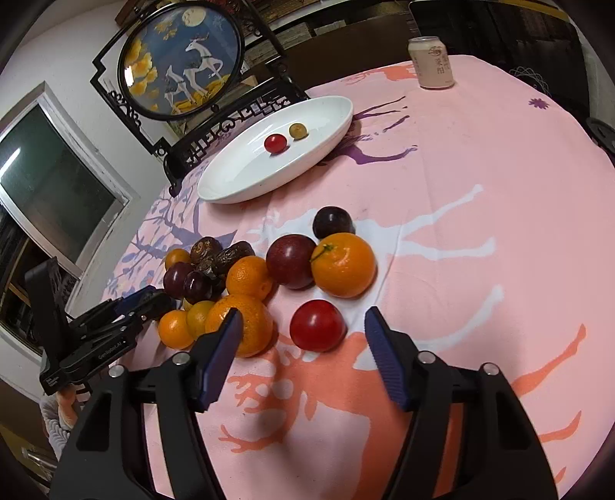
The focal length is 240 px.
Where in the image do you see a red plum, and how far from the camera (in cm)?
[316,325], 12.3 cm

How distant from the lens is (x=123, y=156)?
3.354 ft

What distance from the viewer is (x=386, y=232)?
0.546 feet

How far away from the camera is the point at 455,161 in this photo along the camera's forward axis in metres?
0.17

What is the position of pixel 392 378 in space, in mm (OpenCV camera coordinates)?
(33, 48, 76)

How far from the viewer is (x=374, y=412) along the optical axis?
0.10 metres

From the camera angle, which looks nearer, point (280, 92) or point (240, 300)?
point (240, 300)

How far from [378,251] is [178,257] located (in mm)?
214

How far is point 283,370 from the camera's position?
0.14m

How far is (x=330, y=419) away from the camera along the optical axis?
0.11 metres

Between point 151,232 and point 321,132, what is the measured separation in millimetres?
414

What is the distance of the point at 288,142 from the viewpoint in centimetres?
33.4

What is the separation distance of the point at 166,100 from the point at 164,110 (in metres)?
0.03

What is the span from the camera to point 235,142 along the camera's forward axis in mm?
396

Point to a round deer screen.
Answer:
[184, 57]

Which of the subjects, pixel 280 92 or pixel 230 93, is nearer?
pixel 280 92

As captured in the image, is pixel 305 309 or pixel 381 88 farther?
pixel 381 88

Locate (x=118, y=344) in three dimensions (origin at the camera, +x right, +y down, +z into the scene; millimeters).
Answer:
(-154, 78, 140)

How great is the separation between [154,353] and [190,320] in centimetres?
10.7
